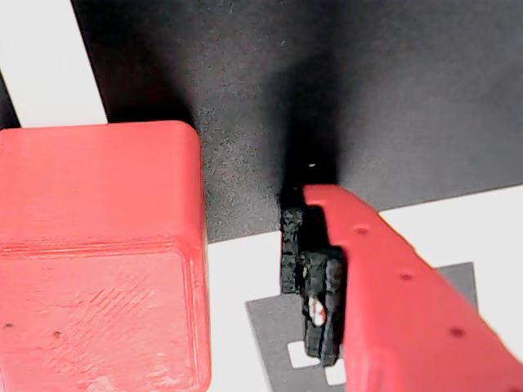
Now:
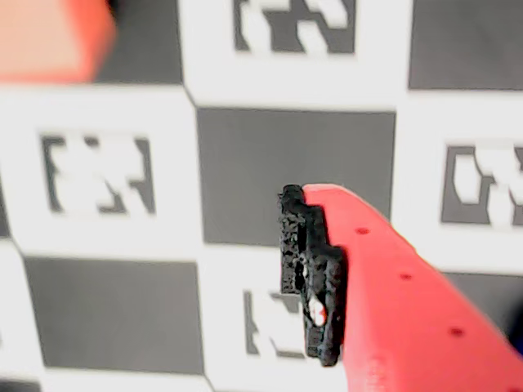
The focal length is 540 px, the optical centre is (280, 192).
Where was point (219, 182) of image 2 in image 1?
out of view
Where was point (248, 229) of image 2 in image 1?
out of view
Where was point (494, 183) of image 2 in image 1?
out of view
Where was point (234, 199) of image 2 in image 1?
out of view
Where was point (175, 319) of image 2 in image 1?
out of view
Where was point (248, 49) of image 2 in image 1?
out of view
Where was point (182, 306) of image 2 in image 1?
out of view
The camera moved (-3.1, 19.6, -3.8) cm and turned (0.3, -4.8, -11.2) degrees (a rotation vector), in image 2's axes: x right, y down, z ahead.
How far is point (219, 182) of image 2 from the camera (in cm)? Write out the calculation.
In image 1: out of view, so can't triangulate
Estimated depth ≈ 21.3 cm
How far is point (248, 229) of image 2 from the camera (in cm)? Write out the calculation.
In image 1: out of view, so can't triangulate
Estimated depth ≈ 22.0 cm
